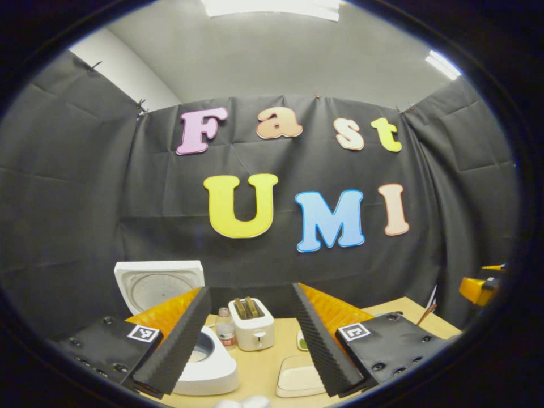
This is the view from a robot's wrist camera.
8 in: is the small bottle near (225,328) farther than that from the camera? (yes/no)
yes

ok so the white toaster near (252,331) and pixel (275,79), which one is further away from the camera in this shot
pixel (275,79)

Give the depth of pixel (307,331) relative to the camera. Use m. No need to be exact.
around 0.09 m

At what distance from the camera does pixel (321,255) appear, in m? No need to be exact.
around 0.82 m

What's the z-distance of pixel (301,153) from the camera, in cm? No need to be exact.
around 92 cm

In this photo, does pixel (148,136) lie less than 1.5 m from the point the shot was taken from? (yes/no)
yes

